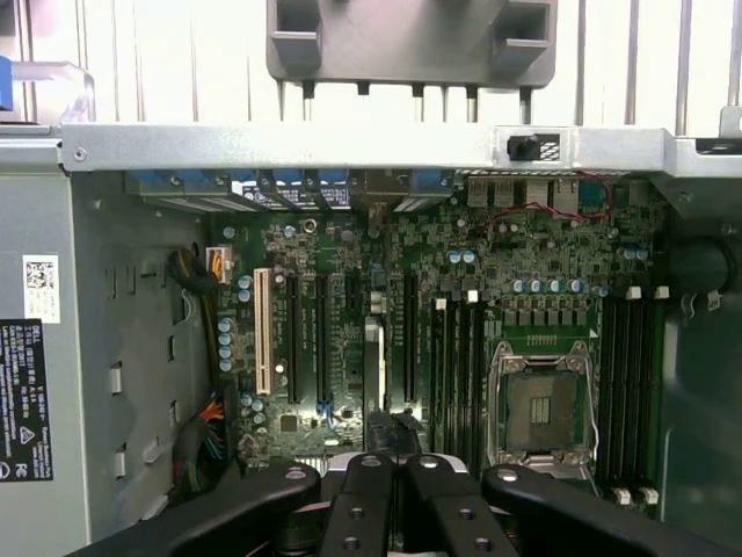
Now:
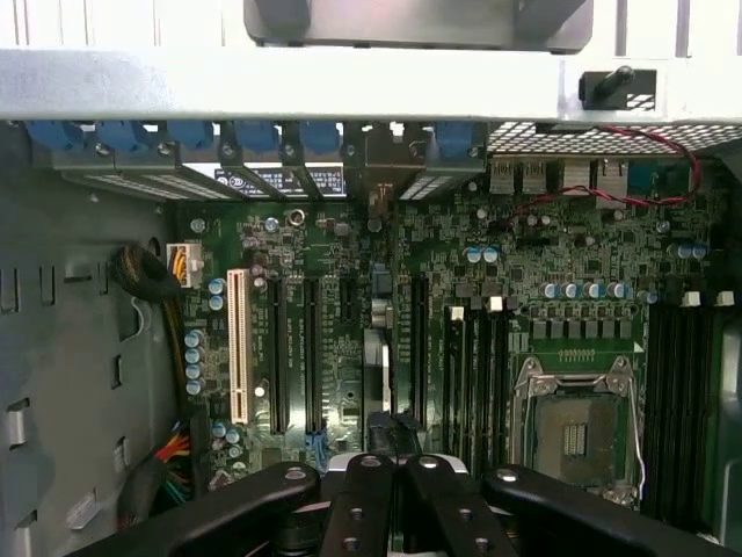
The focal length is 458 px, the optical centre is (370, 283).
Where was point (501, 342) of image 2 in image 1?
[478, 329]
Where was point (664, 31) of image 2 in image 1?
[615, 70]
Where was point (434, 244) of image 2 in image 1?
[422, 247]
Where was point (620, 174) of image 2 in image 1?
[572, 191]
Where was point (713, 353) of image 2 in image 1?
[656, 338]
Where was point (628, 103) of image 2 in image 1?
[541, 155]
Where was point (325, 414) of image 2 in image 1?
[333, 388]
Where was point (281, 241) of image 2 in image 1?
[297, 245]
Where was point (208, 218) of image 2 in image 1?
[237, 226]
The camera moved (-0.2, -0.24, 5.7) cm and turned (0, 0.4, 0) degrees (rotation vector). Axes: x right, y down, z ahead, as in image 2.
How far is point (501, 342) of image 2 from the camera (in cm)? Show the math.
Match in image 1: (478, 329)
Lens distortion: small
Without the rotation = (478, 329) rotated by (0, -0.4, 0) degrees = (475, 329)
Disparity in x = 475 - 501 = -26 px
Pixels from centre = 475 - 370 = 105 px
Depth = (focal length × move right - pixels from centre × move ahead) / disparity = (458 × (-0.2) - 105 × 5.7) / (-26) = (-91.6 - 598.5) / (-26) = -690.1 / (-26) = 26.5 cm
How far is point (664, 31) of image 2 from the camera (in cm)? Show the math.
Match in image 1: (615, 70)
Lens distortion: small
Without the rotation = (615, 70) rotated by (0, -0.4, 0) degrees = (611, 71)
Disparity in x = 611 - 664 = -53 px
Pixels from centre = 611 - 370 = 241 px
Depth = (focal length × move right - pixels from centre × move ahead) / disparity = (458 × (-0.2) - 241 × 5.7) / (-53) = (-91.6 - 1373.7) / (-53) = -1465.3 / (-53) = 27.6 cm
